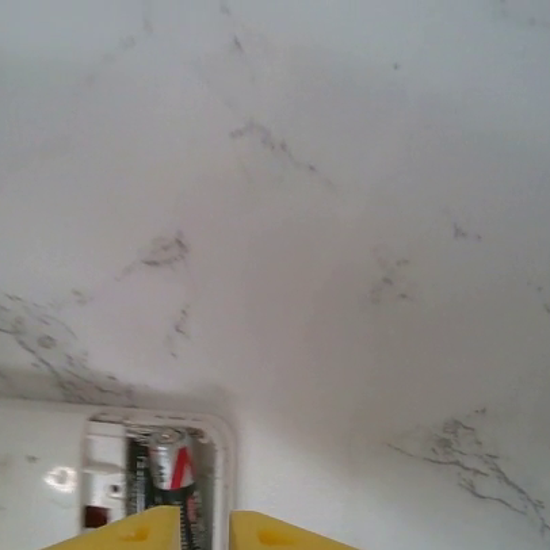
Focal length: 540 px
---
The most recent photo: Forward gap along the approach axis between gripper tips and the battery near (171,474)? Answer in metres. 0.035
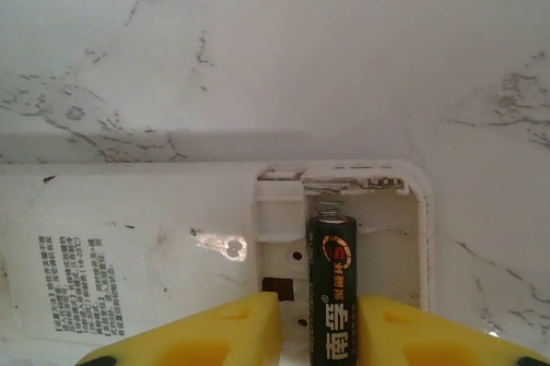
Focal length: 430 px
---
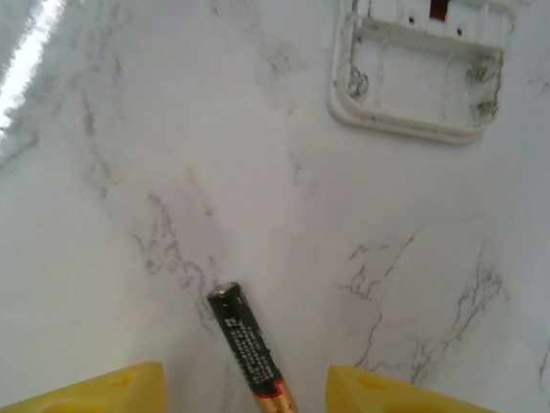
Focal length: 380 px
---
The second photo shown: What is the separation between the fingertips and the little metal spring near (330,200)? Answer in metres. 0.025
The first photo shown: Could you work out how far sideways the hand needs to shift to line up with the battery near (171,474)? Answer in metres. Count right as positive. -0.008
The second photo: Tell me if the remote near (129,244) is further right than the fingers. Nope
